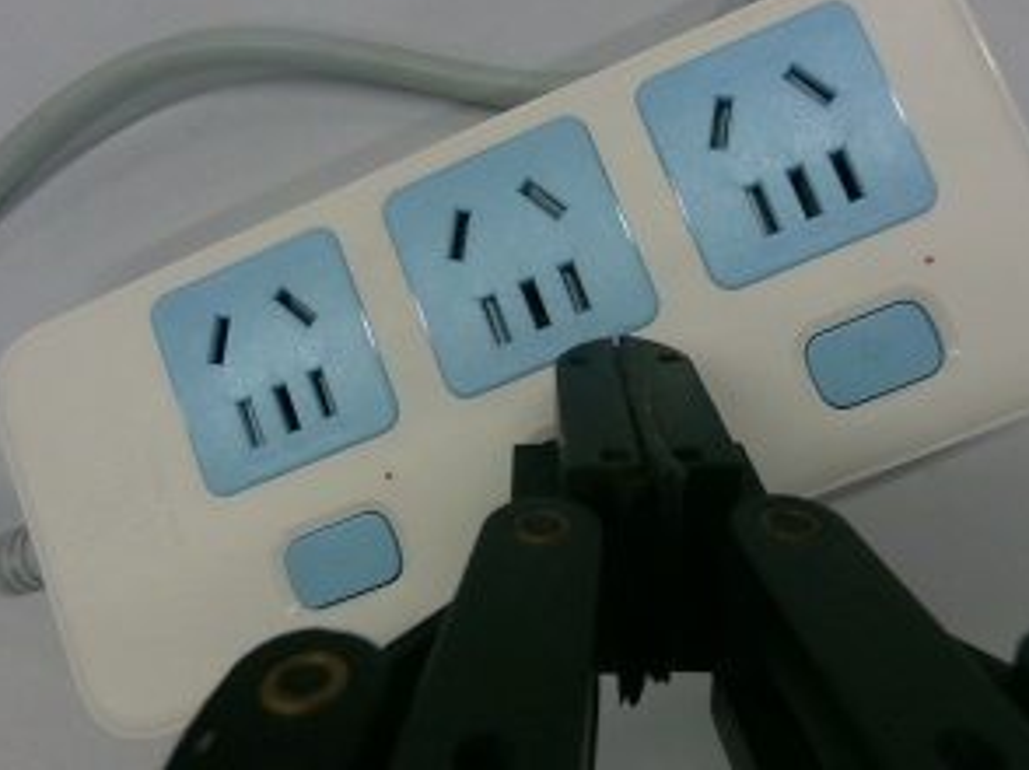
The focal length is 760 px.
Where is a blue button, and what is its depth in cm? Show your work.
Location: (873, 355)
Edges: (812, 379), (936, 330)
Apparent size = √((936 − 812)² + (379 − 330)²) = 133 px
True size ≈ 1.8 cm
Distance = focal length × true size ÷ apparent size = 760 × 1.8 ÷ 133 = 10.3 cm
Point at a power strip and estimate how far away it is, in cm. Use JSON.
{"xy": [771, 201], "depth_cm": 11.0}
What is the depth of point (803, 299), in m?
0.108
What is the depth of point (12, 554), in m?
0.133
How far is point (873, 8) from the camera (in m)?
0.110
